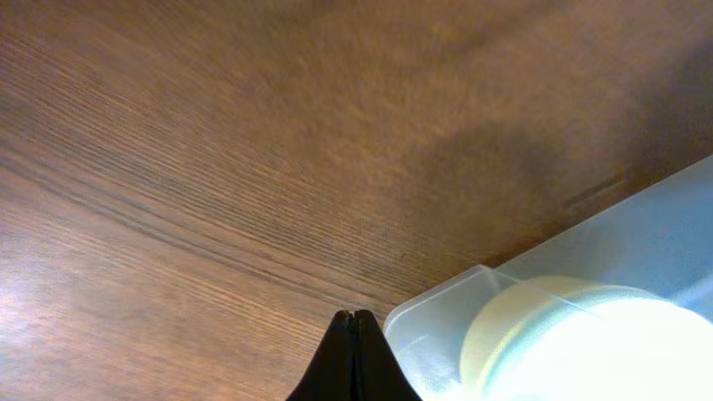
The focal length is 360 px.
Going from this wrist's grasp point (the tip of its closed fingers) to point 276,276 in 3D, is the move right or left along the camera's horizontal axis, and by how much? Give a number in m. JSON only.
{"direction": "left", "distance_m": 0.045}

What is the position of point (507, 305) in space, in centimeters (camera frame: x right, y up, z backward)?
(9.1, -6.4, -22.0)

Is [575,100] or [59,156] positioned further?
[575,100]

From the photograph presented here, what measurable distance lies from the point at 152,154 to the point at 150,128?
0.013 m

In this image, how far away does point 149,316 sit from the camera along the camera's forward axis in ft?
0.664

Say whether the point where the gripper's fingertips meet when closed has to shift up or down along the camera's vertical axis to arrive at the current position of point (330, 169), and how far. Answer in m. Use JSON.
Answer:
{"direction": "up", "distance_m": 0.051}

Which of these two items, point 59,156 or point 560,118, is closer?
point 59,156

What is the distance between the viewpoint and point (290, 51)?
7.54 inches

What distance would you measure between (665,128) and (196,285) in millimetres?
294

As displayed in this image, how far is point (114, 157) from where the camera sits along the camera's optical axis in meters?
0.190

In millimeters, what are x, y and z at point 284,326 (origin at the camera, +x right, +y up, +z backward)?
(-43, -73, -211)

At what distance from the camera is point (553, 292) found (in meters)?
0.222

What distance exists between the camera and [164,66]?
186 mm

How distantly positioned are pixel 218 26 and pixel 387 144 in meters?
0.108

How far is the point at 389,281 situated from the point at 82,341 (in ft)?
0.577

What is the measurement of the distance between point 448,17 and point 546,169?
0.105m

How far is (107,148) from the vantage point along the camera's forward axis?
189 mm

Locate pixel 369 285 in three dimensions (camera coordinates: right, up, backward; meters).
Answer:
(0.007, -0.049, -0.213)

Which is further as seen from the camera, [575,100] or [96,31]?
[575,100]

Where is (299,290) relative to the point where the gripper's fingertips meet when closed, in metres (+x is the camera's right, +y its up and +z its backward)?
(-0.033, -0.017, -0.114)

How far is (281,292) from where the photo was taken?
0.208m

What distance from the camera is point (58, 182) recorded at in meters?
0.189

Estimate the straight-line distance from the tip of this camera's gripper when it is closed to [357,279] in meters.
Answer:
0.117

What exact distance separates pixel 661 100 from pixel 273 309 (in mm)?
262

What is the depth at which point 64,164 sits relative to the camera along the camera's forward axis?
18.8cm
